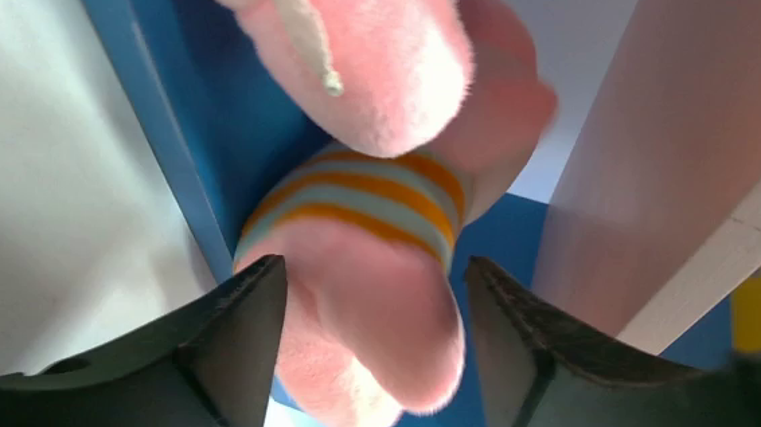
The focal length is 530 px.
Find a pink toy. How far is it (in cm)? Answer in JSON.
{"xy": [363, 228], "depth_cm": 14.4}
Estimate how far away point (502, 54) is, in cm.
18.4
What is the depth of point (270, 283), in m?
0.127
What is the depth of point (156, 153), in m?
0.140
